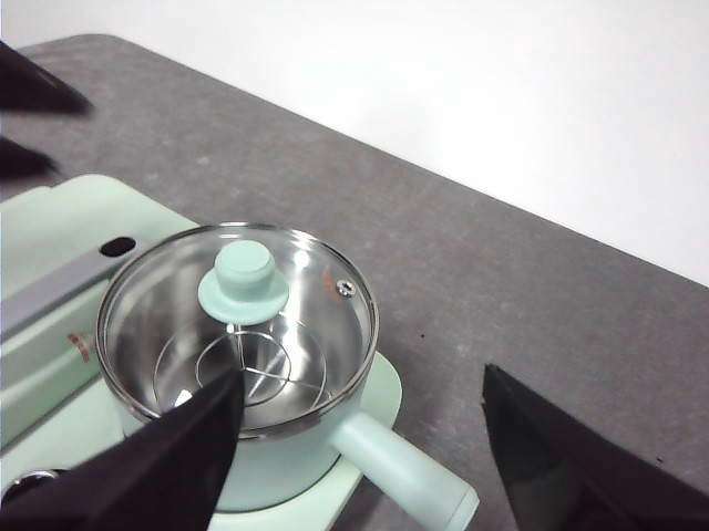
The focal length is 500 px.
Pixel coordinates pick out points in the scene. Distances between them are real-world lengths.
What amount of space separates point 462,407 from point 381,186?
0.344 meters

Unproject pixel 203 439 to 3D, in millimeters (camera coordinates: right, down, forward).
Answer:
(-31, 34, 96)

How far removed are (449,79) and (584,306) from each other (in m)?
0.332

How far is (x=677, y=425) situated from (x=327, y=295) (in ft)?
1.190

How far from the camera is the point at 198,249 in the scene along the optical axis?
1.080ft

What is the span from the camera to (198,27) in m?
0.820

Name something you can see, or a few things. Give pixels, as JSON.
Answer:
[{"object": "glass lid", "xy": [239, 321]}]

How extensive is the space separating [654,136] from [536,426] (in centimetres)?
58.4

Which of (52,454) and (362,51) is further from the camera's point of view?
(362,51)

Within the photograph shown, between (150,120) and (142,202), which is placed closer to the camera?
(142,202)

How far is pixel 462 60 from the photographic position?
0.629m

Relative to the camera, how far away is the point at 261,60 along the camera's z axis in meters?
0.790

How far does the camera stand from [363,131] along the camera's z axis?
29.93 inches

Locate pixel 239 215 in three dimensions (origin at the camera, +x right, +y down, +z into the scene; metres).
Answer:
(-0.145, -0.058, 0.588)

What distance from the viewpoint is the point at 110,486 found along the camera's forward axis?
73 mm

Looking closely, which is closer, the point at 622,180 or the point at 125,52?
the point at 622,180

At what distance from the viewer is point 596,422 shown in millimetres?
448

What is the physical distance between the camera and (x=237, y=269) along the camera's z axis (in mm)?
258
